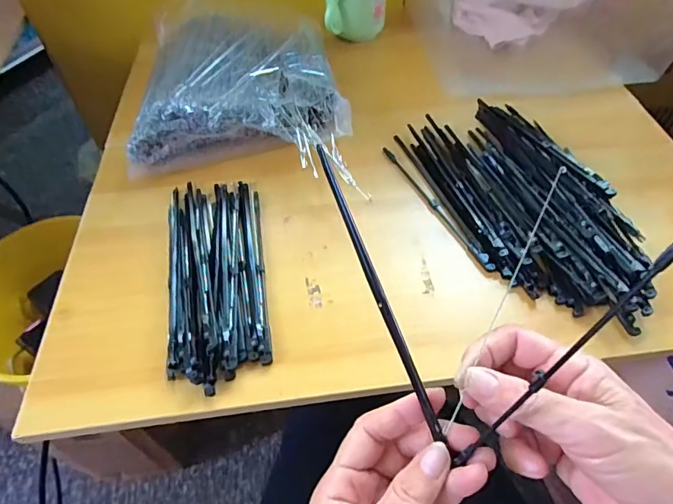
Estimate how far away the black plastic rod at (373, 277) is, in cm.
24.3
